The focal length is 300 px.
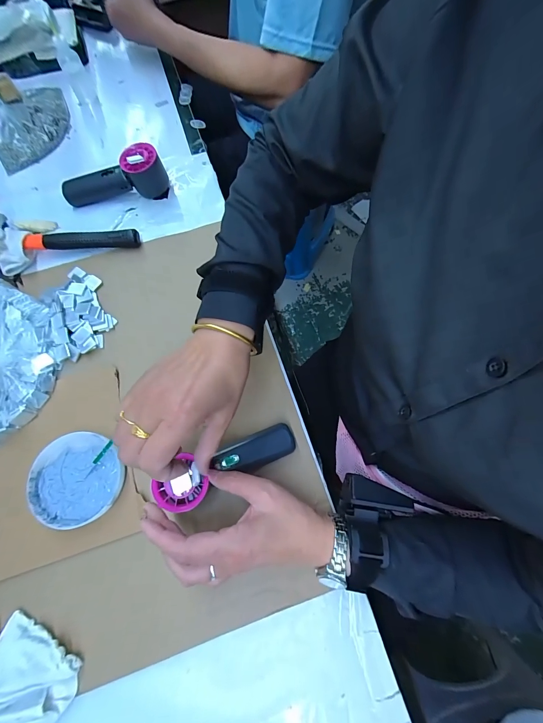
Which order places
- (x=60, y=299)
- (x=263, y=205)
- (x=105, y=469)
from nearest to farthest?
(x=263, y=205) < (x=105, y=469) < (x=60, y=299)

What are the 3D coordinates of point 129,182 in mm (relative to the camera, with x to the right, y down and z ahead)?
(-219, -276, 468)

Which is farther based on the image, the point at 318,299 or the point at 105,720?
the point at 318,299

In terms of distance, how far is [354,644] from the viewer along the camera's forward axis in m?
0.32

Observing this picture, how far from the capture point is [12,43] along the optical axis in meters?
0.56

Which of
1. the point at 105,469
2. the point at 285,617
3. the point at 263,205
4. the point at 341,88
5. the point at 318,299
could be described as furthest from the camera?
the point at 318,299

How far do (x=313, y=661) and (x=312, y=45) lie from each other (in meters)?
0.82

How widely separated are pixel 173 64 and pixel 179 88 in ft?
0.18

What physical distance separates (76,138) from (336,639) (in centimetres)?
83.7

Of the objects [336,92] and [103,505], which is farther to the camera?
[103,505]

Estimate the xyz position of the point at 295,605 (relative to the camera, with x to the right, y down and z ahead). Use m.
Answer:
(0.026, 0.259, 0.322)

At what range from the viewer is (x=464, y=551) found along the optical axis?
274 mm

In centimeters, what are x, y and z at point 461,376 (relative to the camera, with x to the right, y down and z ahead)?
(12.0, 0.9, 19.2)

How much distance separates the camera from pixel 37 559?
0.33m

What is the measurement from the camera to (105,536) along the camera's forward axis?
0.34 meters

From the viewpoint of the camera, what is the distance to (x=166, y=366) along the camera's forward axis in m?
0.27

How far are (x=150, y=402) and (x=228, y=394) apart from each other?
6.3cm

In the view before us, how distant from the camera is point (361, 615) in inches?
12.85

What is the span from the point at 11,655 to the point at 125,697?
0.383ft

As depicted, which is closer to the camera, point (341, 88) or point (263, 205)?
point (341, 88)

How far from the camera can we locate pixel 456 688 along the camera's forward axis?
0.58m

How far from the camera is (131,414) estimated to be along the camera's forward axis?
0.821ft

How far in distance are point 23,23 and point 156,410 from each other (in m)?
0.82
